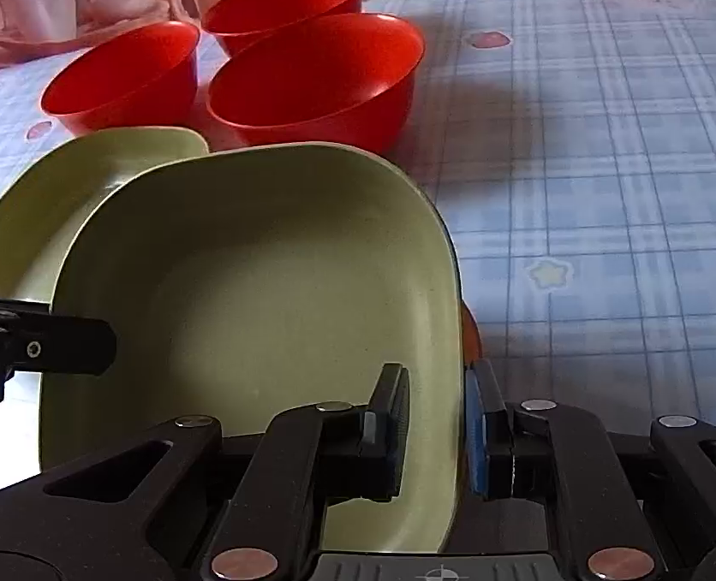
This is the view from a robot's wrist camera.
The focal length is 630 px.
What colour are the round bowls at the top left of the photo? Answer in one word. Red
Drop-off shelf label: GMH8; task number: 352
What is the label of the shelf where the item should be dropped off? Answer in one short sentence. The drop-off shelf label is GMH8.
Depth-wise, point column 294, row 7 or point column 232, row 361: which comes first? Looks like point column 232, row 361.
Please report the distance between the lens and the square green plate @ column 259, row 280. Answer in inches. 7.8 inches, roughly.
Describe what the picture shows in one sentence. A black gripper has its jaws on either side of the edge of a green square dish, with another green dish and some red bowls nearby on a blue checked tablecloth.
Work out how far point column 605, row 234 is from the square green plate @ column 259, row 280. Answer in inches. Just about 6.1 inches.
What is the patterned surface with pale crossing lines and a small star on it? It is a checked cloth or cover spread over the table.
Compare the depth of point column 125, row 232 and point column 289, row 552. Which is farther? The farther one is point column 125, row 232.
